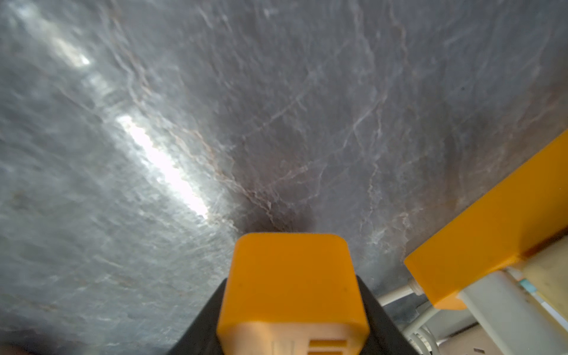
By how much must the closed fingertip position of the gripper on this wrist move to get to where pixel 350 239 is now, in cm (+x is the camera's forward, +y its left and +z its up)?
(2.5, -3.9, 1.4)

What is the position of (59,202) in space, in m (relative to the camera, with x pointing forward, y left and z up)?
(0.070, 0.080, -0.009)

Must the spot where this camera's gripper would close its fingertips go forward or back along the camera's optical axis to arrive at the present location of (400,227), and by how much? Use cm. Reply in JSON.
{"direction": "forward", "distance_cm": 2.8}

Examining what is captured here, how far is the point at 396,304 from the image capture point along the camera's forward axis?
210 millimetres

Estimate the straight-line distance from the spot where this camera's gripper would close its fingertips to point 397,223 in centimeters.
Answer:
7.5

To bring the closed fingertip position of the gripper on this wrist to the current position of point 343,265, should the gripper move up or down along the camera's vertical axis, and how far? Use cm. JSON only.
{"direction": "up", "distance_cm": 2.0}

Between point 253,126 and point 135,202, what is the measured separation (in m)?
0.05

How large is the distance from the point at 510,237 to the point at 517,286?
2.3 cm

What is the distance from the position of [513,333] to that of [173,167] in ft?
0.55

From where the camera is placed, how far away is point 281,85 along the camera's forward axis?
6.2 cm

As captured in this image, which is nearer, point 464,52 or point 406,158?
point 464,52

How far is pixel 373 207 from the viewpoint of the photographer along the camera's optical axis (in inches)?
4.17

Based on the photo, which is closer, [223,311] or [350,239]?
[223,311]

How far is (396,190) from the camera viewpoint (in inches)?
4.01

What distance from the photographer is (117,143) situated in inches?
2.45

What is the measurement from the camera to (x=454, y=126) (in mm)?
85

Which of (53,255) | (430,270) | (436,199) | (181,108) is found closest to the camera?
(181,108)

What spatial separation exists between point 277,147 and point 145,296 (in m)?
0.11

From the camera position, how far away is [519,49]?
0.230ft

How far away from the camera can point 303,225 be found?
104mm

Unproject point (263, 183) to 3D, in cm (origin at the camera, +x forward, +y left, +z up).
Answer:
(8.3, 0.9, -0.3)

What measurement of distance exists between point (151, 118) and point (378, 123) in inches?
3.08

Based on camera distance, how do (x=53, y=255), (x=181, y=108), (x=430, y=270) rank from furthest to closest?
1. (x=430, y=270)
2. (x=53, y=255)
3. (x=181, y=108)

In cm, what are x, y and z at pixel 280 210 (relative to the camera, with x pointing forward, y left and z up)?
(9.4, 0.3, -1.6)

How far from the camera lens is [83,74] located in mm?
51

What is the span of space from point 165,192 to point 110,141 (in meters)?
0.02

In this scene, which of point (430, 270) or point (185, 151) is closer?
point (185, 151)
